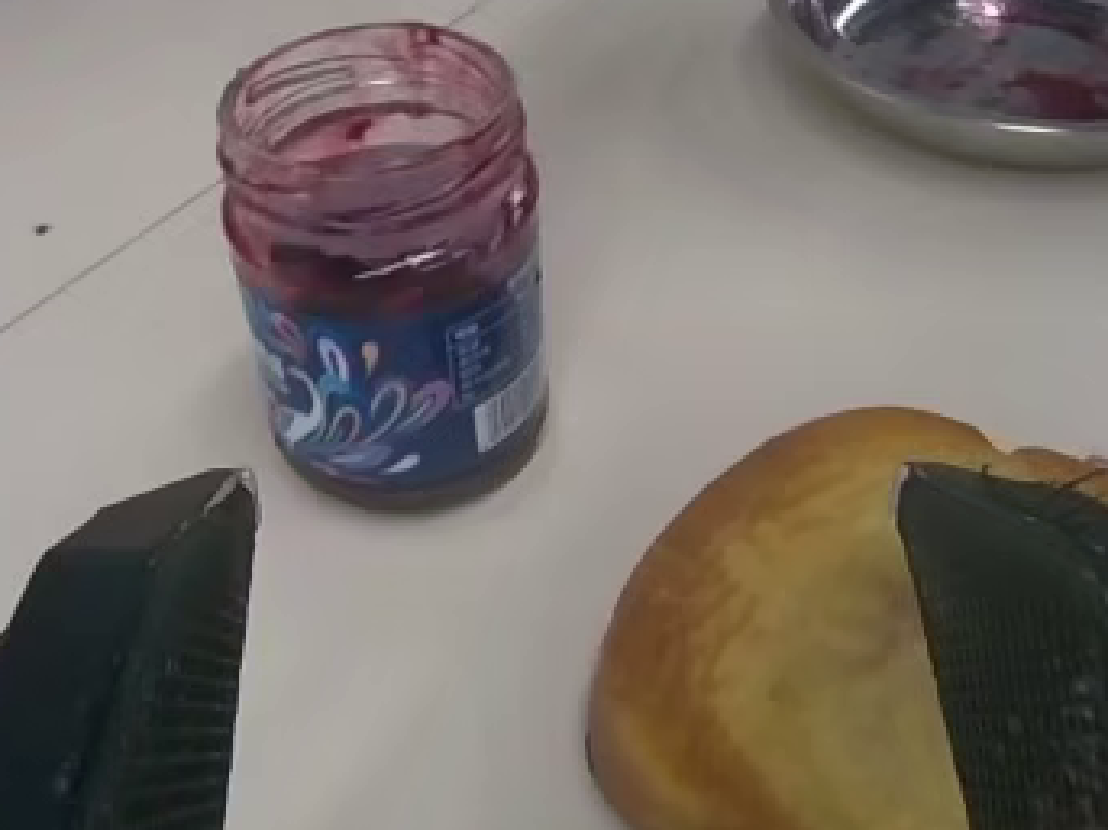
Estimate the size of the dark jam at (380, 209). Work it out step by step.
Real size ≈ 8.8 cm
Endpoints: (371, 26), (397, 504)
Size in the image = √((397 − 371)² + (504 − 26)²) = 479 px
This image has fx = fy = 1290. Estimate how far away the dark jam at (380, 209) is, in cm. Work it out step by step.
Depth = focal length × real size / size in the image = 1290 × 8.8 / 479 = 23.7 cm
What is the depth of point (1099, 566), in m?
0.076
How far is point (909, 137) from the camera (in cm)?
32.8
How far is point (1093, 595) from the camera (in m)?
0.074
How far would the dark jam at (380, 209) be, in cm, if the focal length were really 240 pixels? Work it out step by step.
Depth = focal length × real size / size in the image = 240 × 8.8 / 479 = 4.4 cm
